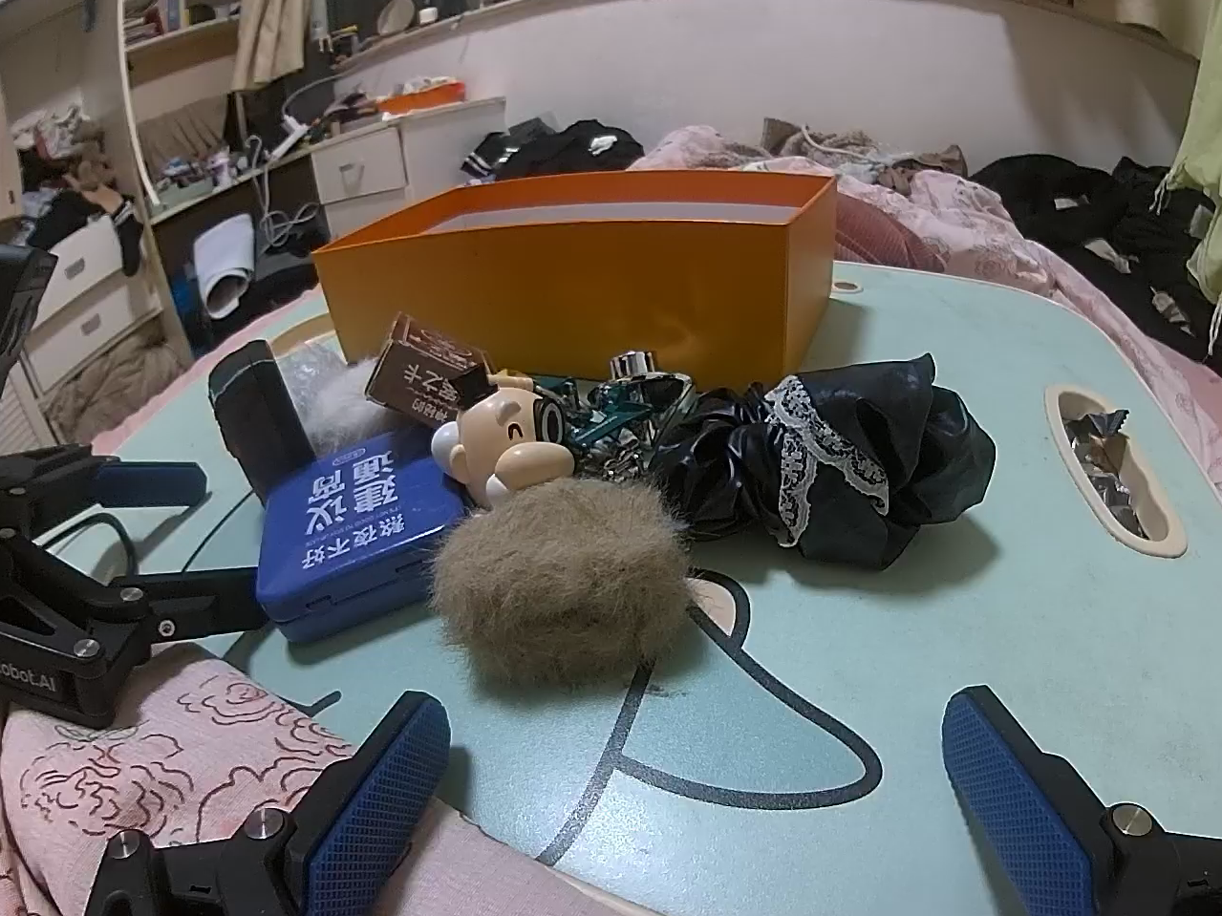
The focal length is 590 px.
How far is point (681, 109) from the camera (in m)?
1.16
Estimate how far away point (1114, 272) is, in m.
0.81
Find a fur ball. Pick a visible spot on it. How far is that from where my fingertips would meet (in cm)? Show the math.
Where the fingertips would meet: pixel (699, 691), depth ~ 12.9 cm
Fur ball: pixel (559, 595), depth ~ 11.3 cm
Forward = object depth - fingertip depth = 11.3 - 12.9 = -1.6 cm
Right of the fingertips ~ -2.8 cm
Down from the fingertips ~ -2.3 cm
Straight-line distance = sqrt(forward**2 + right**2 + down**2) = sqrt((-1.6)**2 + (-2.8)**2 + (-2.3)**2) = 4.0 cm
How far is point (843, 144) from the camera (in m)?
1.04
